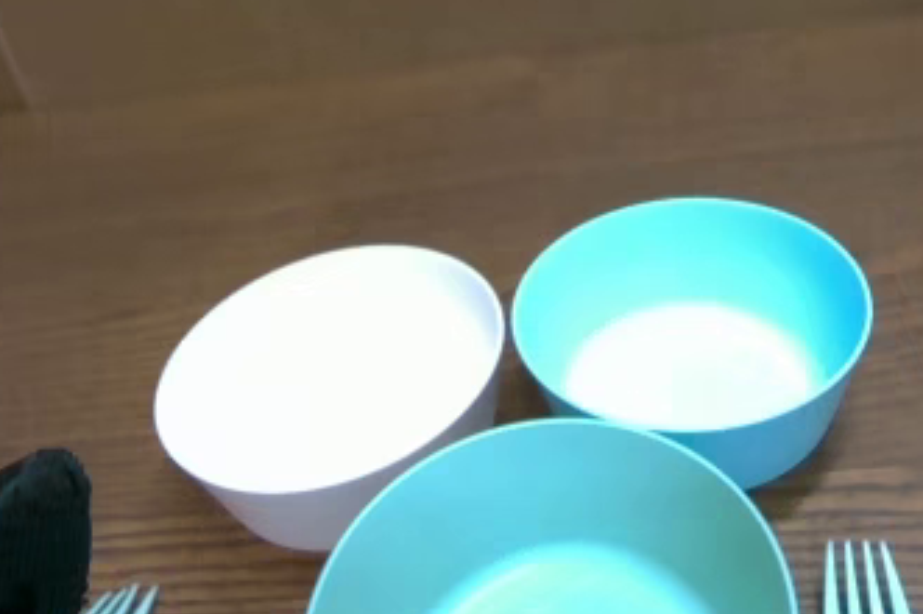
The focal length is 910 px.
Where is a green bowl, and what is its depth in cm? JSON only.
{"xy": [567, 551], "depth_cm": 27.3}
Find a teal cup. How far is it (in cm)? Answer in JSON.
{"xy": [695, 300], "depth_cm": 37.0}
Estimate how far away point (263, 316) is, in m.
0.360
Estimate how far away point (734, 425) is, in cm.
26.5
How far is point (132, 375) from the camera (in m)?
0.388
